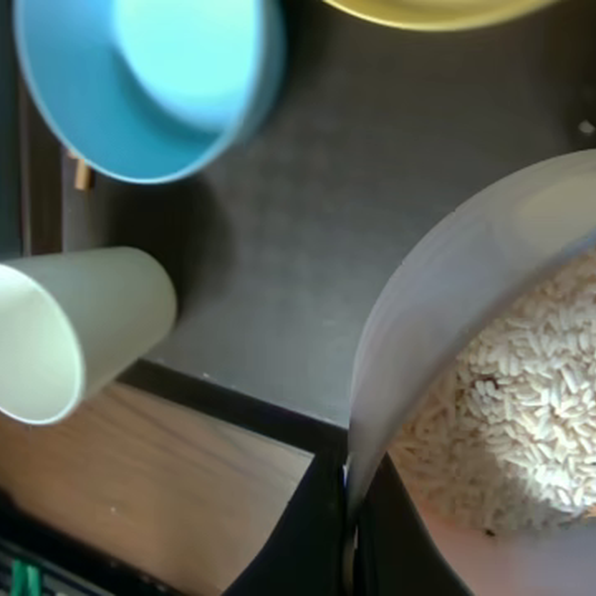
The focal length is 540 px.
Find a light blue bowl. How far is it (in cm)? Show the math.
Location: (144, 141)
Edge pixels: (30, 91), (275, 91)
Size in pixels = 275 − 30 = 245 px
Physical size ≈ 11.1 cm
Depth = focal length × physical size / size in pixels = 540 × 11.1 / 245 = 24.5 cm
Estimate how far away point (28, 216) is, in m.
0.319
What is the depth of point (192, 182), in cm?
27.6
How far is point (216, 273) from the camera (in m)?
0.287
